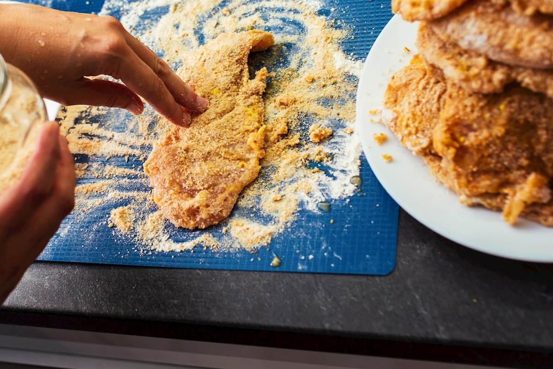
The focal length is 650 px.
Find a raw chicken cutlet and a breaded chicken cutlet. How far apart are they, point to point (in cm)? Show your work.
Raw chicken cutlet: at (213, 134), depth ≈ 52.3 cm
Breaded chicken cutlet: at (494, 158), depth ≈ 40.7 cm
Difference in the image plane ≈ 17.2 cm
Depth difference = 52.3 - 40.7 = 11.6 cm
Straight-line distance = √(difference in the image plane² + depth difference²) = √(17.2² + 11.6²) = 20.7 cm
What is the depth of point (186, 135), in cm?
52.7
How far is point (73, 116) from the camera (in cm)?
59.4
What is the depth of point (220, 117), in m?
0.532
